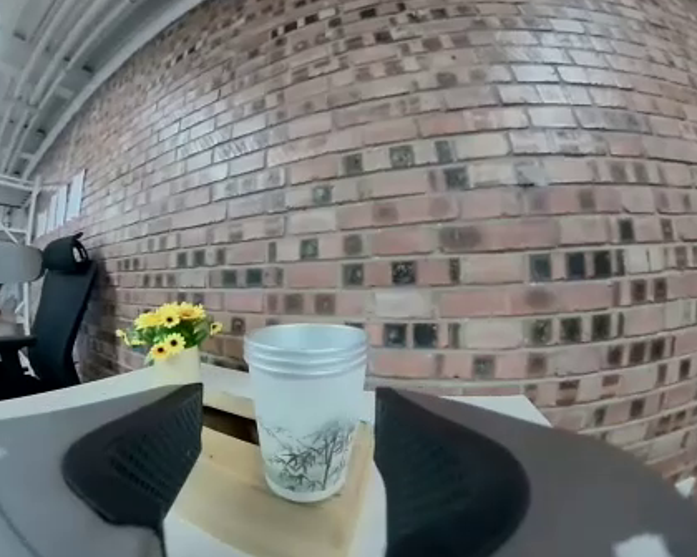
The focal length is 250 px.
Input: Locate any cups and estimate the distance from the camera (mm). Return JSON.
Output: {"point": [306, 430], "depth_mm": 110}
